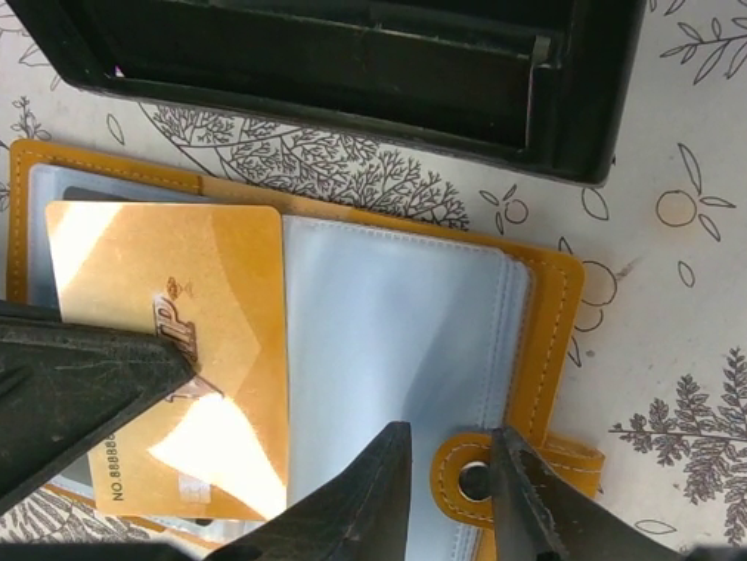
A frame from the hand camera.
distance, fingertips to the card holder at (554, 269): 5 centimetres.
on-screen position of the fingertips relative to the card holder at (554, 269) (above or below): Below.
